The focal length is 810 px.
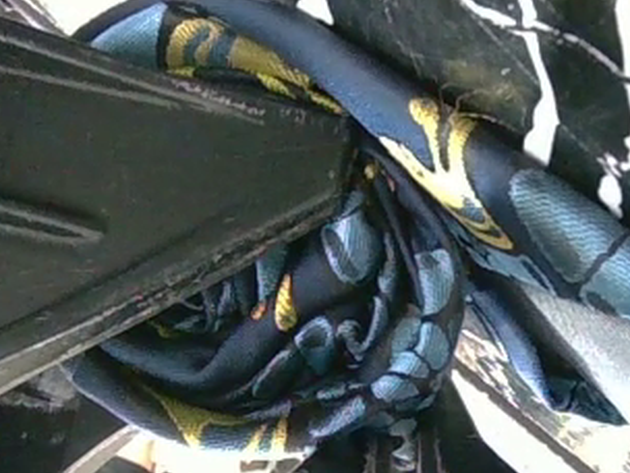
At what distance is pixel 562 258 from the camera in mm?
88

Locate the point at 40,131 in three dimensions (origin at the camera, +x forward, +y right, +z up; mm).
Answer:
(114, -36, 14)

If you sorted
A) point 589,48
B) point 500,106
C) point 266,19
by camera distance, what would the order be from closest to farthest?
point 589,48 → point 500,106 → point 266,19

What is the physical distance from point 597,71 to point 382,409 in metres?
0.062

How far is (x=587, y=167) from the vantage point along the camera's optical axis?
8.3 cm

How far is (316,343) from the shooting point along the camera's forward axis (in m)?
0.120

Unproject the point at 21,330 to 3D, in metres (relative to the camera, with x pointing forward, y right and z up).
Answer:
(0.106, -0.037, -0.012)

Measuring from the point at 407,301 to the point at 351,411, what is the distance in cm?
1.8

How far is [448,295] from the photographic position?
4.50 inches

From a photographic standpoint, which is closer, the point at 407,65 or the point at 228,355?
the point at 407,65

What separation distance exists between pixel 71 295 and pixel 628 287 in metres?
0.069

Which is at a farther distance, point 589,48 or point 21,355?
point 21,355

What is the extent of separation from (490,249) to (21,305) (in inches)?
2.38

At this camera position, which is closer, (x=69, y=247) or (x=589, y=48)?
(x=589, y=48)

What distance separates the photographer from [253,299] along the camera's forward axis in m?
0.125

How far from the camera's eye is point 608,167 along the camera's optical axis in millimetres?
79

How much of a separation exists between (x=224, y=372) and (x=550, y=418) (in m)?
0.165

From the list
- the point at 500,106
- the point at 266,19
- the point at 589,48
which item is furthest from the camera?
the point at 266,19

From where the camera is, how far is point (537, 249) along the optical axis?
92 millimetres

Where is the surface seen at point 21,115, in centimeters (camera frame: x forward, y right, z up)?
(11.4, -3.9, 1.6)

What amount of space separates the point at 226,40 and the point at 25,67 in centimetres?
2.7

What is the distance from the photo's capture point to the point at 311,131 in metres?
0.112

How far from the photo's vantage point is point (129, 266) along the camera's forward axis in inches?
4.26
